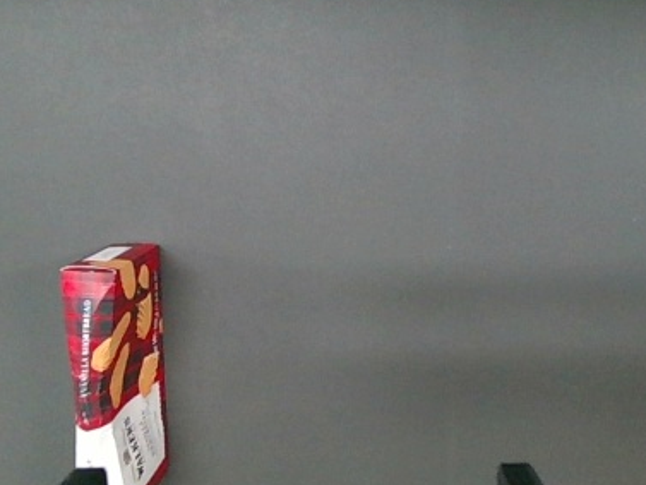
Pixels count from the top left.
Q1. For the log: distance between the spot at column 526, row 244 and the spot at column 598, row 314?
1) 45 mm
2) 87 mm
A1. 2

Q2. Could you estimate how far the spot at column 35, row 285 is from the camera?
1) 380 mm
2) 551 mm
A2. 2

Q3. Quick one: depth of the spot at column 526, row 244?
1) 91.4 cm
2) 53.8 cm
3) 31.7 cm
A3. 2

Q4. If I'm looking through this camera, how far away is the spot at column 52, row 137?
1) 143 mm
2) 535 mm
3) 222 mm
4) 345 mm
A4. 2

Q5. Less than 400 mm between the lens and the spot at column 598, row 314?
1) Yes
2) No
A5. 2

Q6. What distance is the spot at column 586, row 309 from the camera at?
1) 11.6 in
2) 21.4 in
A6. 2

